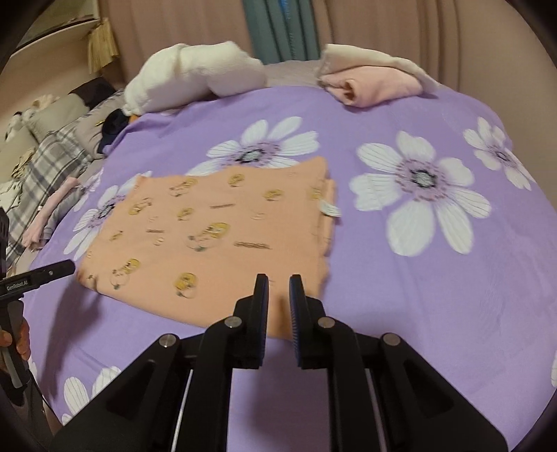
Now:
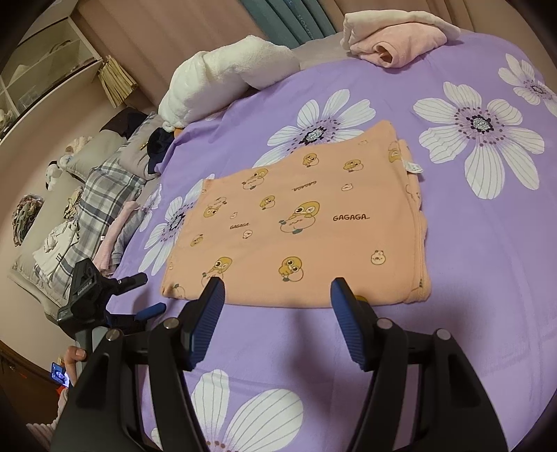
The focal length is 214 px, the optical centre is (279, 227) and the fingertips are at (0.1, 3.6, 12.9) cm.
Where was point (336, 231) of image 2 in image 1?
[235, 257]
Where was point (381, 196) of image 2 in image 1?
[287, 233]
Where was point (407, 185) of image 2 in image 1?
[316, 227]
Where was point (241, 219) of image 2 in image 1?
[158, 224]
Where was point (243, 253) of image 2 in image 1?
[150, 260]
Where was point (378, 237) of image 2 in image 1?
[273, 272]
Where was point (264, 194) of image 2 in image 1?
[185, 205]
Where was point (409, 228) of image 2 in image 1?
[305, 271]
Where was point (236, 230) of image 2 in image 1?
[151, 235]
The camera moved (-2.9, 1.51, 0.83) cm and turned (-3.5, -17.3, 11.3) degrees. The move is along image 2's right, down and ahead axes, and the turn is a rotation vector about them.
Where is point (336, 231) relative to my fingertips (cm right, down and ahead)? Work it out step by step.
Match in image 1: (235, 257)
Lens distortion: small
Without the rotation = (235, 257) rotated by (3.5, 17.3, -11.3) degrees = (305, 245)
Disparity in x = 305 - 336 = -31 px
Pixels from centre = 305 - 279 = 26 px
Depth = (focal length * move right - pixels from centre * move ahead) / disparity = (214 * (-2.9) - 26 * 0.83) / (-31) = (-620.6 - 21.58) / (-31) = -642.18 / (-31) = 20.7 cm
Right of the camera: about 5.7 cm
Down from the camera: about 0.4 cm
Offset = (right, down, depth) - fingertips = (5.7, 0.4, 20.7) - (0.1, 3.6, 12.9) = (5.6, -3.2, 7.8) cm
Between the fingers? no
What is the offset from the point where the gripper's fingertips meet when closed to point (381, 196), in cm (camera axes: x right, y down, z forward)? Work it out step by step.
Match in image 1: (287, 233)
Lens distortion: too large to triangulate
Estimated depth: about 19.2 cm
Right of the camera: about 10.0 cm
Down from the camera: about -3.0 cm
Offset = (right, down, depth) - fingertips = (10.0, -3.0, 19.2) - (0.1, 3.6, 12.9) = (9.9, -6.6, 6.3) cm
Between the fingers? no
